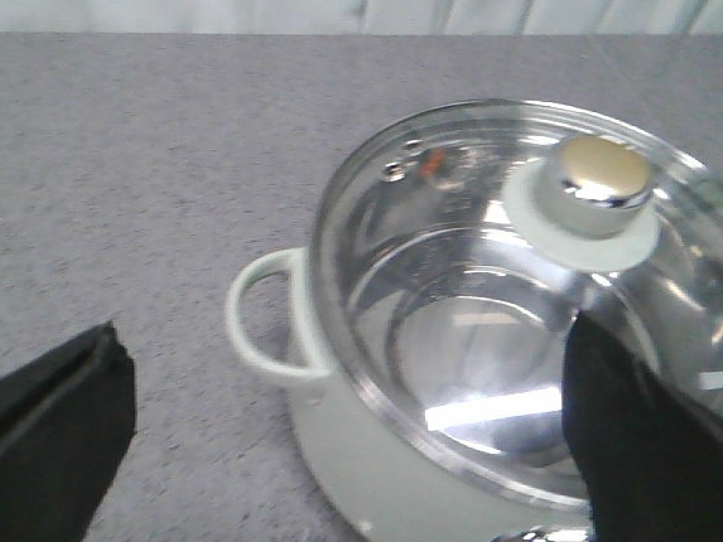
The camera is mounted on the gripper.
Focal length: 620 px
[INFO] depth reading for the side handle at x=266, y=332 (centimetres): 42.2
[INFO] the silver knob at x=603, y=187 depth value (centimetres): 24.9
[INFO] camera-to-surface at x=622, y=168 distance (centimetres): 25.6
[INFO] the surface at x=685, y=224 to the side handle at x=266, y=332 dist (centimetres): 26.4
